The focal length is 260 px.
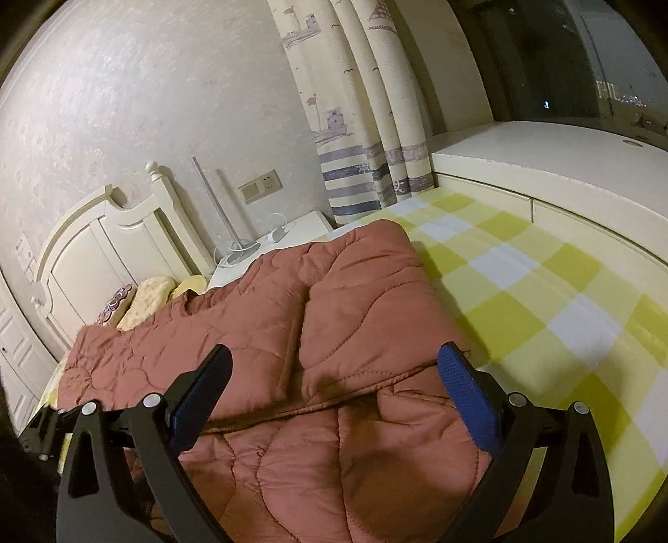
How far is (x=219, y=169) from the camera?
0.865 metres

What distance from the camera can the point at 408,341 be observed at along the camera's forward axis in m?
0.136

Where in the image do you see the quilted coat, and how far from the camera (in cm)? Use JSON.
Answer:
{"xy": [334, 343], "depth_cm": 16.2}

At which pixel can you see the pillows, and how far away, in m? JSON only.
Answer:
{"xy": [138, 301], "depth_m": 0.785}

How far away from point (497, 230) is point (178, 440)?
311 millimetres

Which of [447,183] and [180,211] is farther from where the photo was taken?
[180,211]

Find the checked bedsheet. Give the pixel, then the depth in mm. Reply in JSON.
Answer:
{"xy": [543, 293], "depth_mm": 156}

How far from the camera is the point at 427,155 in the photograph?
0.372 m

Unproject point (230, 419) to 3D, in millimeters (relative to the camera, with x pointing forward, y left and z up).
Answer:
(145, 71, -97)

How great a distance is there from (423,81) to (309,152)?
542mm

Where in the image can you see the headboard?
(96, 242)

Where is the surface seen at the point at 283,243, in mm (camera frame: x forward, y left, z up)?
(851, 173, 109)

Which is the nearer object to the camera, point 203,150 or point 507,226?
point 507,226

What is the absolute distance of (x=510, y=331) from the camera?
14.8cm

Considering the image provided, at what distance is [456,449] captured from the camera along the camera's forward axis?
0.093 metres

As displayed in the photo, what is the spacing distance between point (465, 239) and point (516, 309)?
115mm

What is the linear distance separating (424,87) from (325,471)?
698 millimetres

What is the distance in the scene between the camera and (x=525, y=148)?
10.52 inches

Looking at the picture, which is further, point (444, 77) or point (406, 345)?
point (444, 77)

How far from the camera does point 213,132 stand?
0.793m

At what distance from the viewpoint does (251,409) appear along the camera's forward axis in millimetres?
140
